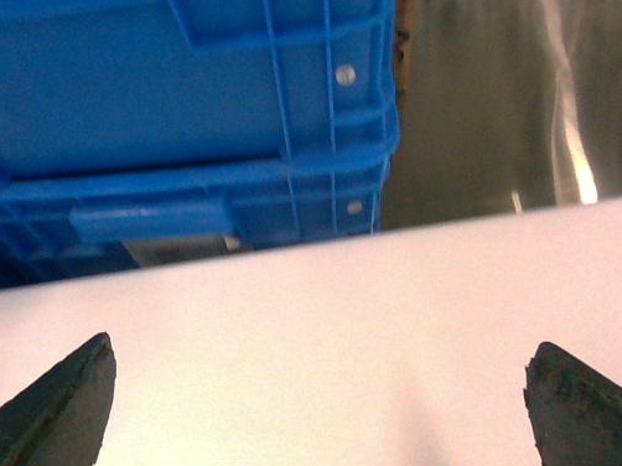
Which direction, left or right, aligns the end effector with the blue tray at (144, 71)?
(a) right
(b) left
b
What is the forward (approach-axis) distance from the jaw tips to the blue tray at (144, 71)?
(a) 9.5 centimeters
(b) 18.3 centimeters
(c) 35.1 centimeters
b
